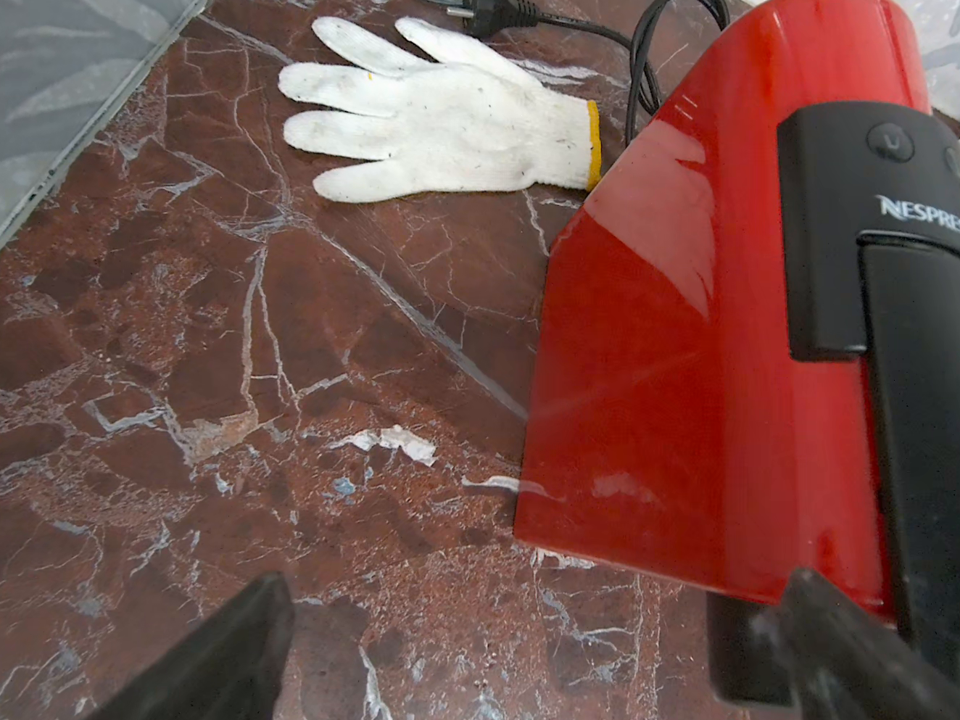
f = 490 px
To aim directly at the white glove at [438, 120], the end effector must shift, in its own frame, up.
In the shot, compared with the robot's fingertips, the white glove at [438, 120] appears higher.
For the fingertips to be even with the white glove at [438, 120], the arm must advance 11.2 inches.
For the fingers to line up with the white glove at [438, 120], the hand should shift 2.5 inches left.
